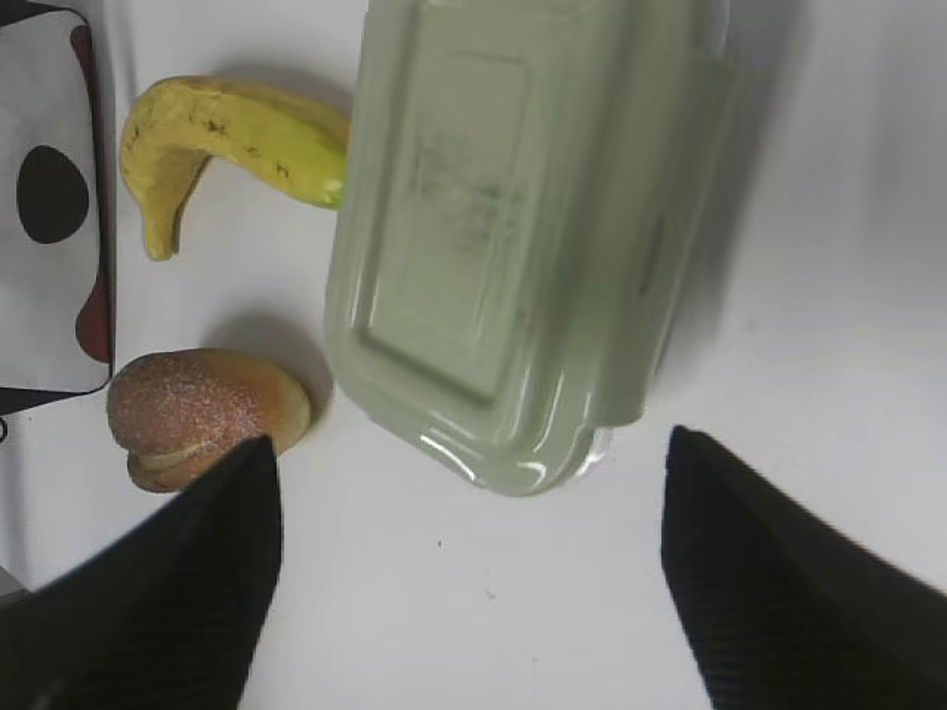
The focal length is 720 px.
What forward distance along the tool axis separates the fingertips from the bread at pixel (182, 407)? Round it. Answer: 6 in.
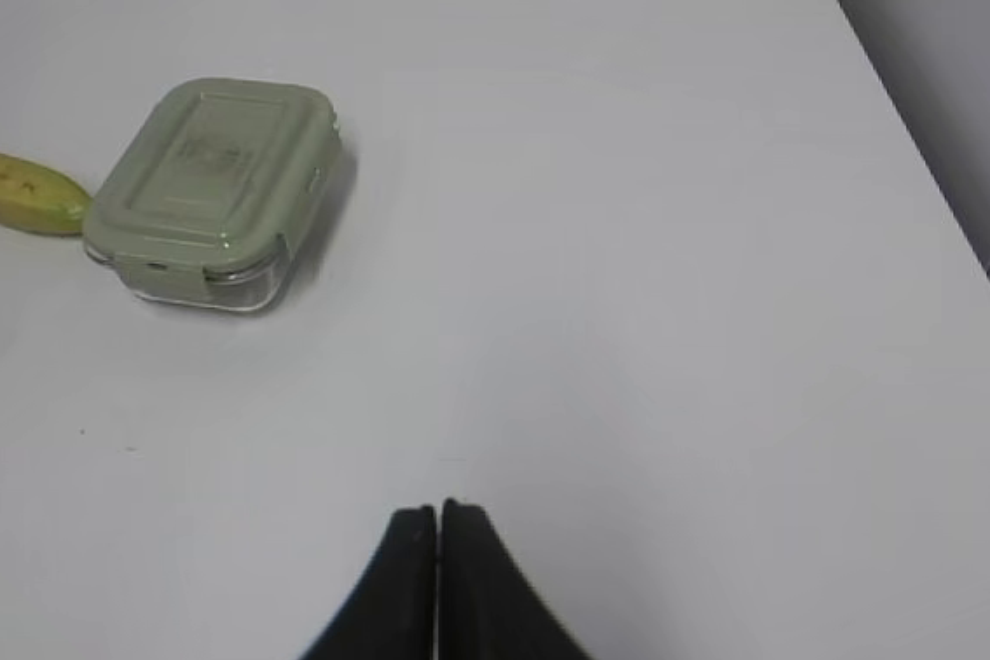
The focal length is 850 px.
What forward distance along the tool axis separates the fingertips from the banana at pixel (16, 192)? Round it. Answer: 15 in.
